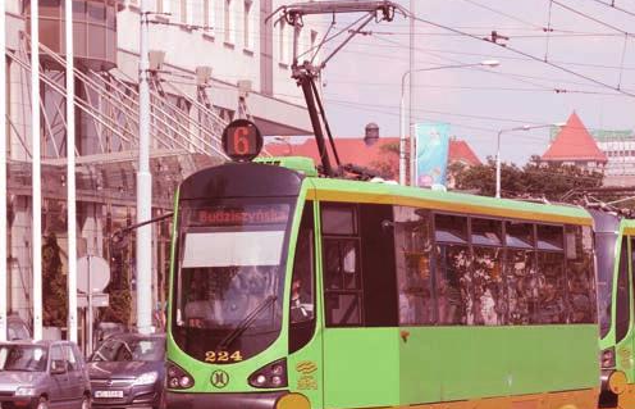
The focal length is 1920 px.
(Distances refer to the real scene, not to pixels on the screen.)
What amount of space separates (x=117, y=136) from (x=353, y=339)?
38009mm

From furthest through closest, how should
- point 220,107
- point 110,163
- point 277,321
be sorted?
point 220,107 → point 110,163 → point 277,321

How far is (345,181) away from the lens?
19.6m

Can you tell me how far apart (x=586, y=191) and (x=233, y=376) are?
1236 centimetres

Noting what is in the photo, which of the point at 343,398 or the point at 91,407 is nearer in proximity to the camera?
the point at 343,398

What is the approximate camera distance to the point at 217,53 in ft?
222

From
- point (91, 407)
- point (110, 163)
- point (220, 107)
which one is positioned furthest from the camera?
point (220, 107)

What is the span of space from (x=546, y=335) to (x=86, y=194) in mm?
29442

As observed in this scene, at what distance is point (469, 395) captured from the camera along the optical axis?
70.9 ft

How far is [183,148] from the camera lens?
56.0 metres

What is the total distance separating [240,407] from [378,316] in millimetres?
2010

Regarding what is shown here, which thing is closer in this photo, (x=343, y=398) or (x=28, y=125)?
(x=343, y=398)

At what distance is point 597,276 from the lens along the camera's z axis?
2785cm

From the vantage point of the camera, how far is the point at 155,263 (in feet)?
204

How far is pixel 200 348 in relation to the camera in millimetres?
18771

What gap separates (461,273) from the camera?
70.9ft

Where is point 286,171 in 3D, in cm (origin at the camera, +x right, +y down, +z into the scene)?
(-31, -33, 1905)

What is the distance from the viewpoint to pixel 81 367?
32.4 meters

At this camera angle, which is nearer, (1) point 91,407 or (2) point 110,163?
(1) point 91,407

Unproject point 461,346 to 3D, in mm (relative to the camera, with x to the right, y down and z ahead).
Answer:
(1613, 1591, 21416)

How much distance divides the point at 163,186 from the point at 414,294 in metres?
34.8

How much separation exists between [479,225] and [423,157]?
3017 cm

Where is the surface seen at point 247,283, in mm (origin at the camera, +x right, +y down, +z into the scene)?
(-682, 775, 18717)
